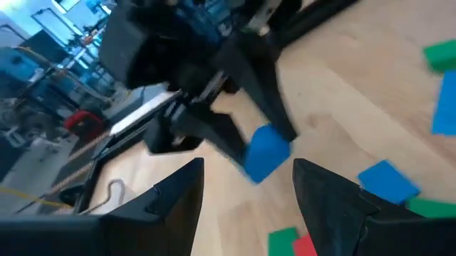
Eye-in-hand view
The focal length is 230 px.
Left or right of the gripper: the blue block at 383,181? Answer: right
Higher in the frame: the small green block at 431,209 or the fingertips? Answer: the fingertips
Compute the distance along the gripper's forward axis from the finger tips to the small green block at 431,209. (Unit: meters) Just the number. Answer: 0.041
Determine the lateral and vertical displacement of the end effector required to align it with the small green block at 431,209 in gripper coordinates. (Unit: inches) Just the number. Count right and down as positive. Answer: (5.4, 2.2)
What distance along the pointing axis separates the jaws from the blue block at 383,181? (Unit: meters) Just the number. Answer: 0.074
